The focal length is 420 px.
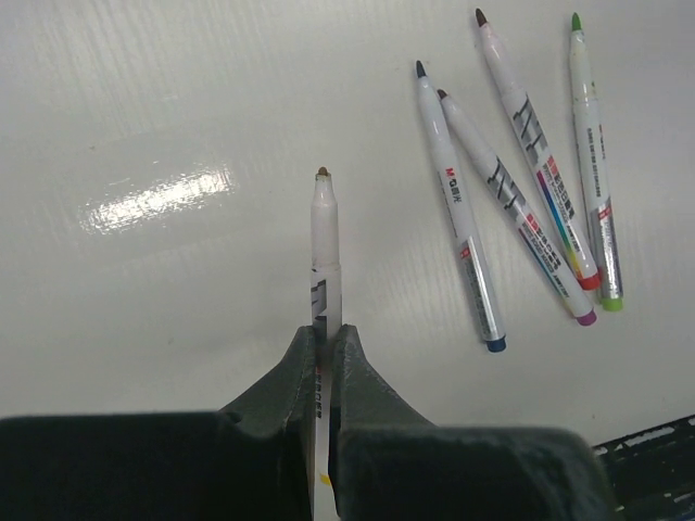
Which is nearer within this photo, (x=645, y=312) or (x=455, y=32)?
(x=455, y=32)

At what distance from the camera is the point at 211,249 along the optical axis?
0.18 meters

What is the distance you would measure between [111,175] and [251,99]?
0.07 meters

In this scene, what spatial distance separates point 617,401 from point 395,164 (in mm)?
175

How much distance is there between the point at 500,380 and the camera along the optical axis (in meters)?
0.21

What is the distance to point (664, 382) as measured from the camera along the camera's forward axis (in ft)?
0.74

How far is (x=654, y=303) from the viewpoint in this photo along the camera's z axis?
0.700 feet

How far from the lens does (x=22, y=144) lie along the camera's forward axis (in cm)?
16.5

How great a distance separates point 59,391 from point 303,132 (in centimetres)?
15.9

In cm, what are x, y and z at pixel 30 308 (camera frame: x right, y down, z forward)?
(-13.8, 1.9, 17.9)

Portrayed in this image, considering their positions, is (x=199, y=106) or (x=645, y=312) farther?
(x=645, y=312)

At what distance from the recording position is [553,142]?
188mm

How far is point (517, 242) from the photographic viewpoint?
0.20 metres

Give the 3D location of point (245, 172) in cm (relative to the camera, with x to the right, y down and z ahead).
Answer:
(-4.5, -3.9, 17.6)

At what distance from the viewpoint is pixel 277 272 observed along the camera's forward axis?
0.19 meters

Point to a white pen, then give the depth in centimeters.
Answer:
(324,244), 12.8 centimeters

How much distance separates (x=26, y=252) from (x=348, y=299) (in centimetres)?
13.7

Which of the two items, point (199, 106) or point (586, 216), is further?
point (586, 216)
